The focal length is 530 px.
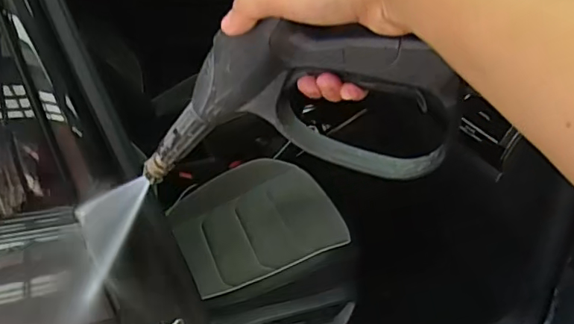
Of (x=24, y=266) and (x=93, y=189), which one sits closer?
(x=93, y=189)

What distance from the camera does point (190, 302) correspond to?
958 mm

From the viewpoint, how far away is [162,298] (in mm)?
908

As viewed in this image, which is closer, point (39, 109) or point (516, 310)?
point (39, 109)

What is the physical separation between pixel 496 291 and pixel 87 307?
3.758 feet

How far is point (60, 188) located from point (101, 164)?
0.067m

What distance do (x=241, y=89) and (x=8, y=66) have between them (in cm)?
42.0

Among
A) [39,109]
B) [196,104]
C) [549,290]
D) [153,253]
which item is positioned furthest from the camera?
[549,290]

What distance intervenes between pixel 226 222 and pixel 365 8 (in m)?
1.214

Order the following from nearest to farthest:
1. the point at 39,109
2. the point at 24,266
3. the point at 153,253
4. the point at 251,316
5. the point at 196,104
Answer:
the point at 196,104
the point at 39,109
the point at 153,253
the point at 24,266
the point at 251,316

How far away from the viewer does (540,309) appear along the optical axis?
1385 millimetres

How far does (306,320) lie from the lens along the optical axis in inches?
49.86

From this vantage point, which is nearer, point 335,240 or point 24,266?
point 24,266

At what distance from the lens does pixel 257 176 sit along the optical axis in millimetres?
1610

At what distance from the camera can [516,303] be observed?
1430 millimetres

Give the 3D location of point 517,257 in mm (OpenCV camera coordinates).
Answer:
(615, 255, 1409)

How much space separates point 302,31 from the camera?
0.375m

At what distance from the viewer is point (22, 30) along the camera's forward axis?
69.1cm

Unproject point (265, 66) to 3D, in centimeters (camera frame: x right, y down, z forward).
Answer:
(-1.6, -7.3, 40.5)

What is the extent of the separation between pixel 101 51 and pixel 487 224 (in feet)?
4.580

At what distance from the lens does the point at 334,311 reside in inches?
51.20

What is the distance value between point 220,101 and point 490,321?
132.2 centimetres

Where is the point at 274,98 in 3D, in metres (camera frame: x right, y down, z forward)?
(-0.010, -0.051, 0.426)
